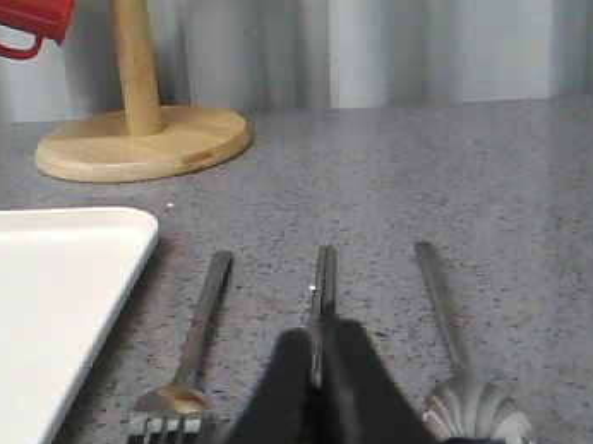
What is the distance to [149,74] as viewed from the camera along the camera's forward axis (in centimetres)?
58.2

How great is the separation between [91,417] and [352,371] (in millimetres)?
231

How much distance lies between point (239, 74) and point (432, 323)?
367mm

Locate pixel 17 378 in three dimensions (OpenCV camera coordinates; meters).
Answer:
(-0.107, 0.059, 0.333)

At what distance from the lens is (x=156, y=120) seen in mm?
595

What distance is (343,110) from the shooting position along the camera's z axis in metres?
0.663

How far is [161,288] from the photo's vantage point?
398 millimetres

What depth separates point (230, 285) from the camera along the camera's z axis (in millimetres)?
397

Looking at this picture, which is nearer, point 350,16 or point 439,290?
point 439,290

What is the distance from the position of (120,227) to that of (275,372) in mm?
364

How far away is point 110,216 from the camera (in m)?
0.455

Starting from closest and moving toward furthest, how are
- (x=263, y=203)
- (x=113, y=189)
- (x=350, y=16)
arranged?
1. (x=263, y=203)
2. (x=113, y=189)
3. (x=350, y=16)

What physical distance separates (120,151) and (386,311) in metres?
0.262

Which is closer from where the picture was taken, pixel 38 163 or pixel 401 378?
pixel 401 378

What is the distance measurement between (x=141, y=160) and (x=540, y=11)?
32.9 centimetres

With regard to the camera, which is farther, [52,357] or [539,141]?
[539,141]

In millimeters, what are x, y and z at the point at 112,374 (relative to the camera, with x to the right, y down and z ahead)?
(-71, 59, 334)

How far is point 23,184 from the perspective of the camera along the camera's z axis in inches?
21.49

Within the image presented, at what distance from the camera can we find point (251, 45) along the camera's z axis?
66.4cm

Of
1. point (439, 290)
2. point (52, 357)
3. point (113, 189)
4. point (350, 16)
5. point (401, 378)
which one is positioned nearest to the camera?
point (401, 378)

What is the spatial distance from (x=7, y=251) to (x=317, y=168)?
0.639 feet

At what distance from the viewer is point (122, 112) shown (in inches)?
25.62

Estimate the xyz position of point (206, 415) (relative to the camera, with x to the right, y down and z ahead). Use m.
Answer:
(-0.030, 0.065, 0.292)
